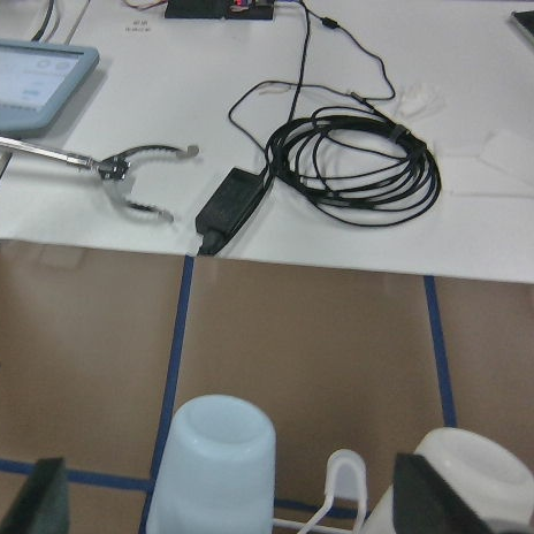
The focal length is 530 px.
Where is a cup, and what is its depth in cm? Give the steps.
Pixel: (214, 486)
Edge pixels: (159, 473), (274, 473)
Apparent size = 274 - 159 = 115 px
True size ~ 6.5 cm
Depth = focal length * true size / apparent size = 530 * 6.5 / 115 = 30.0 cm
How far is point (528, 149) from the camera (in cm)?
71.6
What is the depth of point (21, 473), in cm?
43.7
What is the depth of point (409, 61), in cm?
84.5
